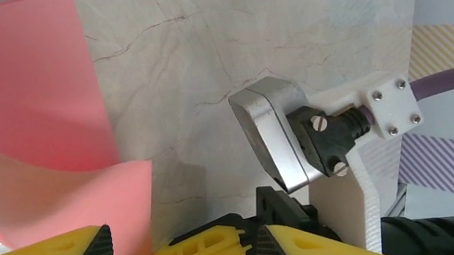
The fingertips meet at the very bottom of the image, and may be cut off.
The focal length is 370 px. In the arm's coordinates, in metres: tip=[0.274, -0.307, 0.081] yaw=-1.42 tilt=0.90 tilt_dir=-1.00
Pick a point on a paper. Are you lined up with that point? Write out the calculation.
Paper: at (2, 137)
Where the gripper would land if lowered straight down: (54, 188)
Error right in the image ≈ -0.018 m
Error up in the image ≈ 0.022 m
Image right, in the arm's axes = (cos(yaw), sin(yaw)) = (cos(-1.42), sin(-1.42)) = (0.150, -0.989)
Image up, in the arm's axes = (-sin(yaw), cos(yaw)) = (0.989, 0.150)
Move = error right × image right + error up × image up = -0.018 × (0.150, -0.989) + 0.022 × (0.989, 0.150) = (0.019, 0.021) m
Goal = tip + move = (0.274, -0.307) + (0.019, 0.021) = (0.293, -0.286) m
Length of the move = √(0.019² + 0.021²) = 0.028 m
Lined up (within 0.02 m)? 0.028 ≥ 0.02, so no
